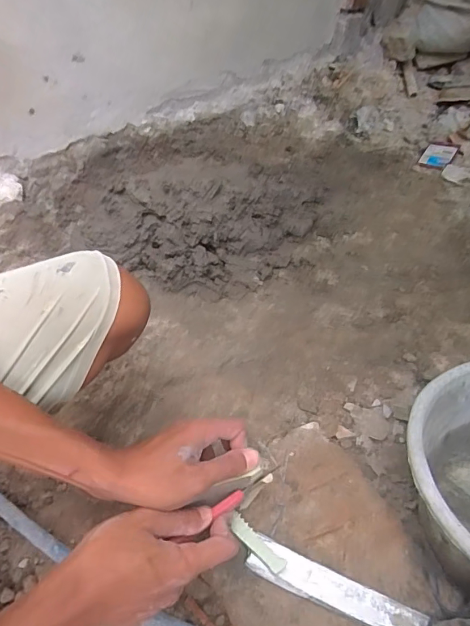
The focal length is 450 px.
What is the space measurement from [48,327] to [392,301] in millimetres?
622

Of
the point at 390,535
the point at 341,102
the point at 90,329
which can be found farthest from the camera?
the point at 341,102

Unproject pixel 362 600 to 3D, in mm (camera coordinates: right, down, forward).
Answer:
(120, 271, 417)

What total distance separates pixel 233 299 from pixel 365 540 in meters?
0.461

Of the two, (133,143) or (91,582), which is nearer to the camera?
(91,582)

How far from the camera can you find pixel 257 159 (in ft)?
3.925

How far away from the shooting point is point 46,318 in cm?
40.6

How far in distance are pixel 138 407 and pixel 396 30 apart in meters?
1.468

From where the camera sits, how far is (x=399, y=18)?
143.0 cm

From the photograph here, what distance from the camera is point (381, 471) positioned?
57.2 cm

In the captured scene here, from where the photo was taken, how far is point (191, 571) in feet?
1.181

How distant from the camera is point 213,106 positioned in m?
1.260

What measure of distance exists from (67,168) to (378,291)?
74.0 centimetres

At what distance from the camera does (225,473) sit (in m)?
0.404

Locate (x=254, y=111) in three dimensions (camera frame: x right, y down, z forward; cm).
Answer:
(5.6, -58.1, 130.2)

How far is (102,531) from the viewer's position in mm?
351

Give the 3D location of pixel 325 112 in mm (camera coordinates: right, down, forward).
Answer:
(275, -606, 1353)

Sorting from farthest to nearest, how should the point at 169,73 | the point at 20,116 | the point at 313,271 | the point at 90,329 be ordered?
the point at 169,73 > the point at 20,116 > the point at 313,271 > the point at 90,329

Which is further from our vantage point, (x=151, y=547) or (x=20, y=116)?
(x=20, y=116)

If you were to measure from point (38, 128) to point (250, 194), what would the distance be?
0.479 metres

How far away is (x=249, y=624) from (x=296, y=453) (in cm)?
17.7

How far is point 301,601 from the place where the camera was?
1.408ft

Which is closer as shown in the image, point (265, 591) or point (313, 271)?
point (265, 591)
